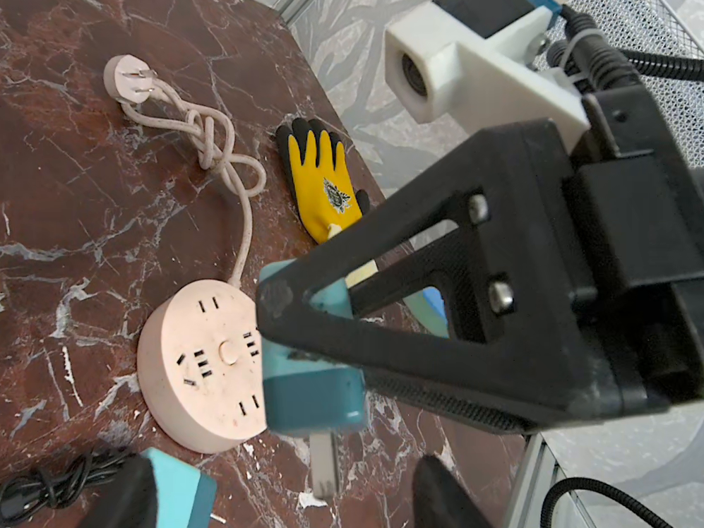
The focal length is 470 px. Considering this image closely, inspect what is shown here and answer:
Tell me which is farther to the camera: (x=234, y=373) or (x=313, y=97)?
(x=313, y=97)

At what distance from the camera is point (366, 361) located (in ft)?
0.394

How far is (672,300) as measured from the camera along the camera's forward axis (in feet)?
0.340

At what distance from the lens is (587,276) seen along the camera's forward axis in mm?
111

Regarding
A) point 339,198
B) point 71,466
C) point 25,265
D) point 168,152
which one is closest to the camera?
point 71,466

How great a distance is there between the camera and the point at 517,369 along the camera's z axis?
11.0 centimetres

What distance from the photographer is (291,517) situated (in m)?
0.334

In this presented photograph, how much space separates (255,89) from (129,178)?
10.59 inches

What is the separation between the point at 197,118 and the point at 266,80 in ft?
0.706

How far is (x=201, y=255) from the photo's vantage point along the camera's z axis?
369mm

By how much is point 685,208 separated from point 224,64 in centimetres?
52.3

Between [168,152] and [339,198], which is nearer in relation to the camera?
[168,152]

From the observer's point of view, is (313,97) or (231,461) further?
(313,97)

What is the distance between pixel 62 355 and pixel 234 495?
0.441 feet

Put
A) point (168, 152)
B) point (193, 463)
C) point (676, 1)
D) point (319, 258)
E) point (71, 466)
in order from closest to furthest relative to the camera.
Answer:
point (319, 258) → point (71, 466) → point (193, 463) → point (168, 152) → point (676, 1)

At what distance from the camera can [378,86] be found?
0.761 meters

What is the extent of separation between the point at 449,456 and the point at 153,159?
0.401 m

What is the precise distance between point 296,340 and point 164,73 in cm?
40.3

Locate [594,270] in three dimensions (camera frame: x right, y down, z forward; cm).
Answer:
(5.1, 0.0, 11.3)

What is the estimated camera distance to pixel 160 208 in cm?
35.6

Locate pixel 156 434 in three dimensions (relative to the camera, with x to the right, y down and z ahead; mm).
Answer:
(-117, 94, 278)

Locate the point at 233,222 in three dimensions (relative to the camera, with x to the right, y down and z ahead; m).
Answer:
(-0.110, -0.035, 0.419)

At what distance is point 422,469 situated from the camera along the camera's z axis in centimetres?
9.7
